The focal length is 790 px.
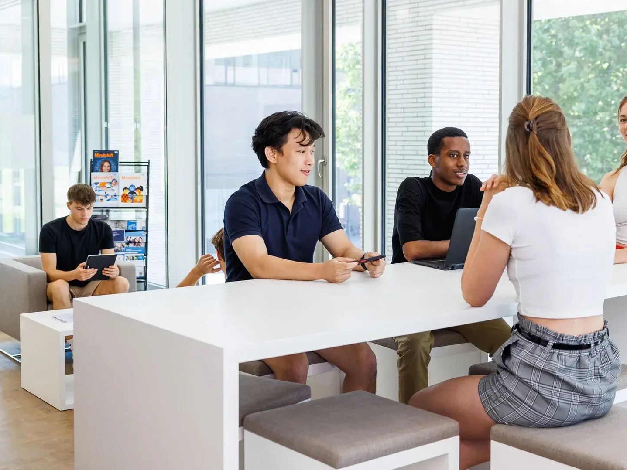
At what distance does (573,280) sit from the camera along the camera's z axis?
206 centimetres

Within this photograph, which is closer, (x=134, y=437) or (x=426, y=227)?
(x=134, y=437)

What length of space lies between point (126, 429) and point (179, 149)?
479cm

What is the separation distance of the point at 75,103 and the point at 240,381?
14.7 feet

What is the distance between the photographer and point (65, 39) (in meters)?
6.24

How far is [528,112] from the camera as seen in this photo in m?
2.16

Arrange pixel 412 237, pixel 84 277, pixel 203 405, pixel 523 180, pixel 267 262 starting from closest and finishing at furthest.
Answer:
pixel 203 405
pixel 523 180
pixel 267 262
pixel 412 237
pixel 84 277

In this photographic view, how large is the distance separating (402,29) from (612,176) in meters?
2.32

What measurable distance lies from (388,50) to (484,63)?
3.31 feet

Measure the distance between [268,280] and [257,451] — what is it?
77 centimetres

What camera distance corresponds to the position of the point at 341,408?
212 centimetres

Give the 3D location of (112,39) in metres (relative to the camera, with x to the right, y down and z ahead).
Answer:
(-1.63, -1.59, 6.54)

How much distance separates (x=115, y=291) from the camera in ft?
17.1

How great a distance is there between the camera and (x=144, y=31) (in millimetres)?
6655

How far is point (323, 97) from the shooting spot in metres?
6.01

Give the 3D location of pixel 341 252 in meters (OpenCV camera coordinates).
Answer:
(0.11, 0.07, 3.15)

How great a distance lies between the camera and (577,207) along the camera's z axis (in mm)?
2063

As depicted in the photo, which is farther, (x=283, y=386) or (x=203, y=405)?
(x=283, y=386)

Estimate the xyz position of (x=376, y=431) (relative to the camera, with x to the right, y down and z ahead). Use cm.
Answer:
(15, 48, 193)

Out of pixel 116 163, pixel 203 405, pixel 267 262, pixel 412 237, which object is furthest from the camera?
pixel 116 163

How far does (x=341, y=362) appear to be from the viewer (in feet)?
9.53

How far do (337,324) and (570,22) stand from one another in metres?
2.83
